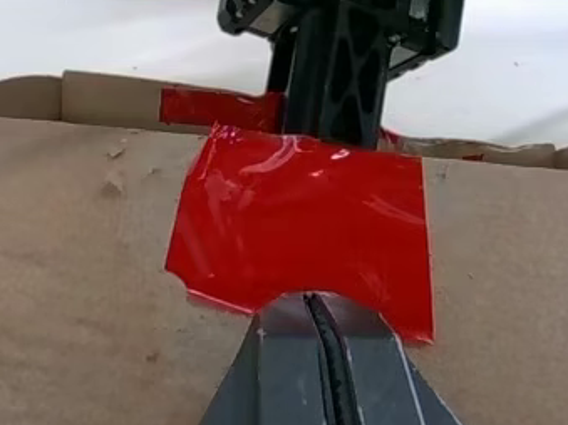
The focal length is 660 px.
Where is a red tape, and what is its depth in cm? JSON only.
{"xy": [282, 215], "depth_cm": 12.1}
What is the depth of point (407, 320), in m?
0.108
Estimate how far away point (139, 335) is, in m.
0.105
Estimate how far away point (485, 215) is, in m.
0.125
